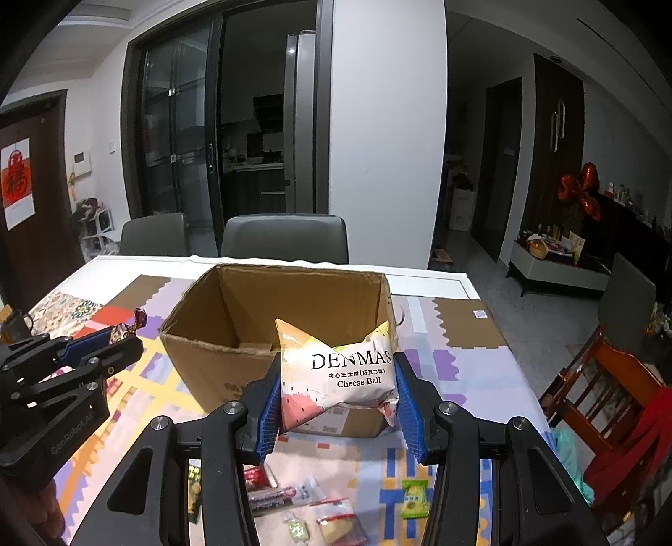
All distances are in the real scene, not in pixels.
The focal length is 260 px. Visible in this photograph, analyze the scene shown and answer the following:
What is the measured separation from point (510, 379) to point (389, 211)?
1154mm

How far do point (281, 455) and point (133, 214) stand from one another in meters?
2.109

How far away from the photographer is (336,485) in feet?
0.745

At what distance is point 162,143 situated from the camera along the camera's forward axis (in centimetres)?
129.7

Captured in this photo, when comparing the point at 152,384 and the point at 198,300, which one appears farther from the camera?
the point at 152,384

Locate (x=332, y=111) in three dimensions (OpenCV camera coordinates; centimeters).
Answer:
(-4.1, -89.8, 108.8)

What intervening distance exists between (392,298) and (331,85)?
1.157m

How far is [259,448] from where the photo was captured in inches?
2.36

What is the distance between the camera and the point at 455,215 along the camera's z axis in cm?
318.1

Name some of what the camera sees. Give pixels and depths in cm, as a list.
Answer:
- snack bag (336,378): 9.3 cm

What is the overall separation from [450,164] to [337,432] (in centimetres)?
390.9

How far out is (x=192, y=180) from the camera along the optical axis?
1455 mm

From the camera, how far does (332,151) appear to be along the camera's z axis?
3.953 feet

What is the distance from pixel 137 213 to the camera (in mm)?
1501

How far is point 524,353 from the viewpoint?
135.4 centimetres

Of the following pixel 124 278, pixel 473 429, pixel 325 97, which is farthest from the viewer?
pixel 325 97

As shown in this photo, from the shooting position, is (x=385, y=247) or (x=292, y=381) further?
(x=385, y=247)

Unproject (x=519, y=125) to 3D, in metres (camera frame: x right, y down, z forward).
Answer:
(1.798, -1.635, 1.730)
